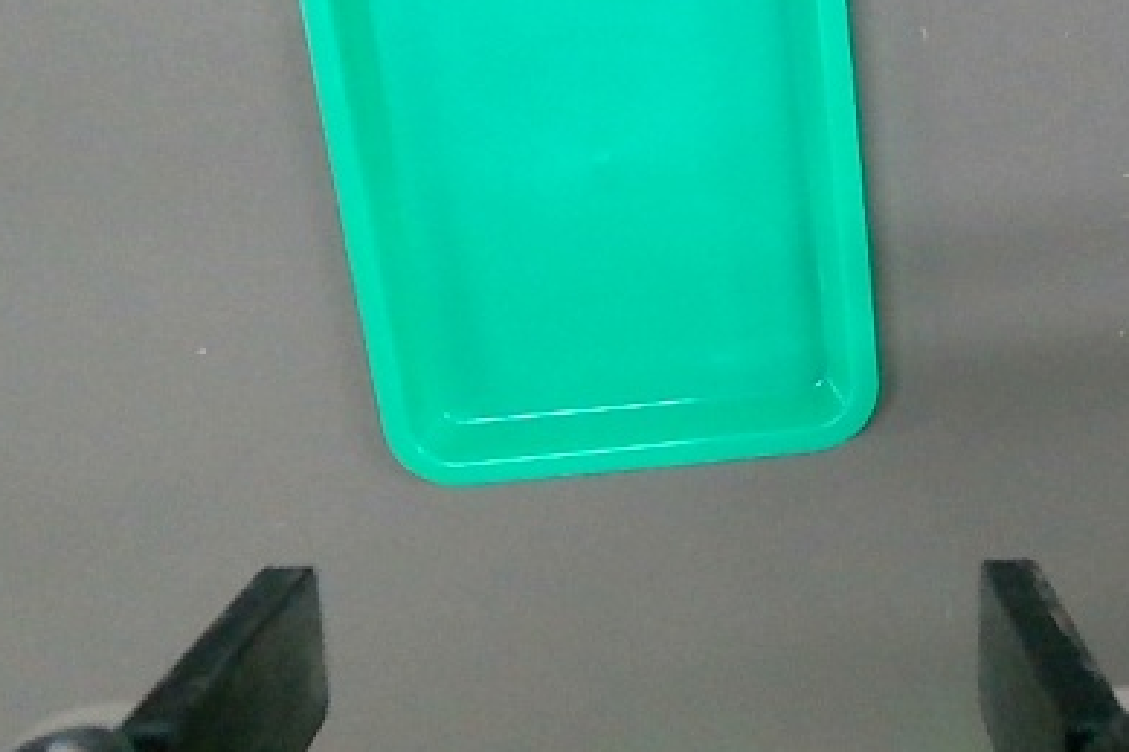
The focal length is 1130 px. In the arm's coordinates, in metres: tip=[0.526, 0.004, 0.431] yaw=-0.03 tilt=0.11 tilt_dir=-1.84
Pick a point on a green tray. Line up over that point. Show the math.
Green tray: pixel (579, 39)
Spot straight below the gripper: (726, 172)
Error right in the picture ~ -0.074 m
Error up in the picture ~ 0.072 m
Picture right, in the arm's axes = (cos(yaw), sin(yaw)) = (cos(-0.03), sin(-0.03)) = (1.000, -0.030)
Picture up, in the arm's axes = (-sin(yaw), cos(yaw)) = (0.030, 1.000)
Move = error right * picture right + error up * picture up = -0.074 * (1.000, -0.030) + 0.072 * (0.030, 1.000) = (-0.072, 0.074) m
New position = tip + move = (0.526, 0.004) + (-0.072, 0.074) = (0.454, 0.078) m
Length of the move = sqrt((-0.072)**2 + 0.074**2) = 0.103 m
Lined up before the move (within 0.02 m)? 0.103 >= 0.02, so no
